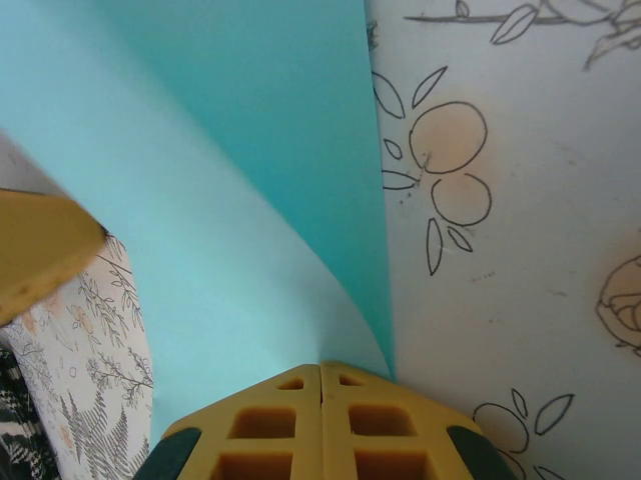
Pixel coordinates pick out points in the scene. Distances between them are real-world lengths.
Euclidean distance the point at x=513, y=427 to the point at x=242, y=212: 6.8 centimetres
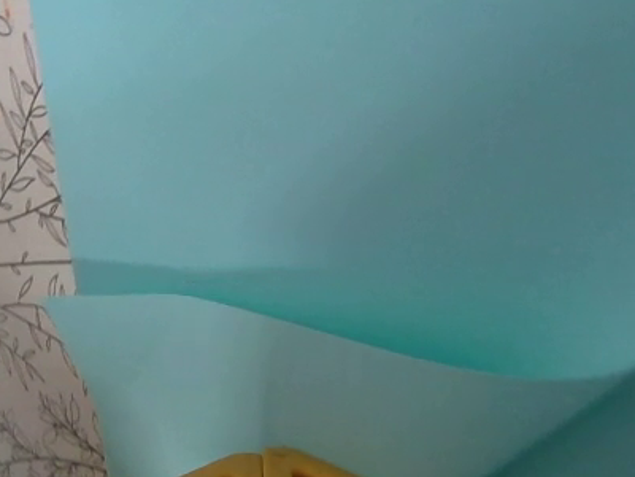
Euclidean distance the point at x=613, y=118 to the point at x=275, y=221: 4.3 centimetres
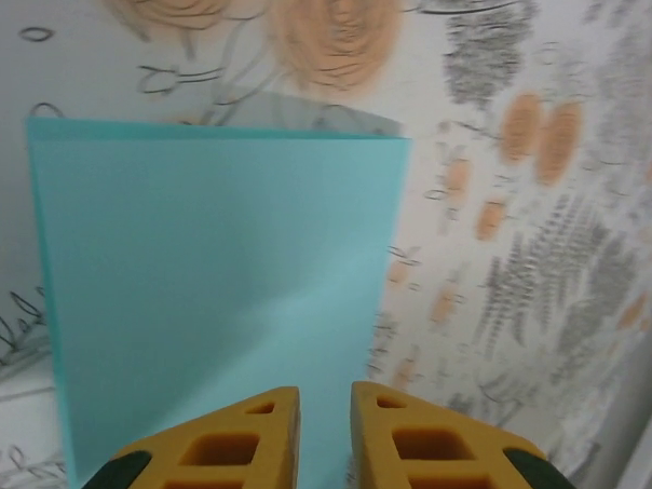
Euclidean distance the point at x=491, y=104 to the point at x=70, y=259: 14.5 centimetres
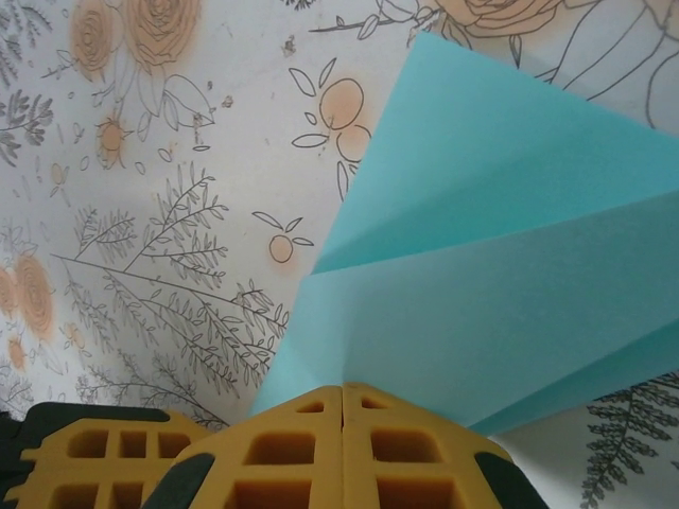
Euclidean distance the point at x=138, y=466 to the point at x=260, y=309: 5.5 centimetres
